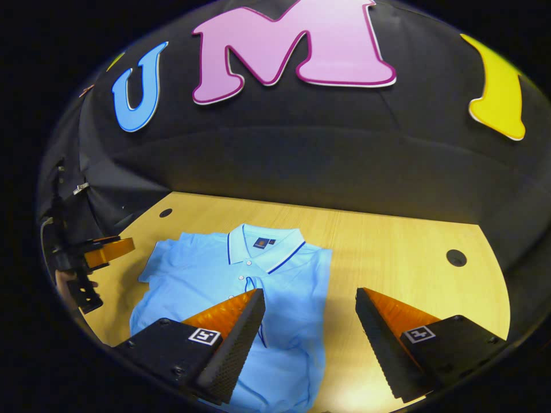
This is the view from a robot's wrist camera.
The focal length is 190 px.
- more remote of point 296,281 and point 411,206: point 411,206
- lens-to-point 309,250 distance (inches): 13.9
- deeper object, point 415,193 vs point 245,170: point 245,170
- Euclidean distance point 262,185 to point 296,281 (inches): 11.1
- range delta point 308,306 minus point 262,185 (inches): -8.9
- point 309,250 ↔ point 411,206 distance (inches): 10.7
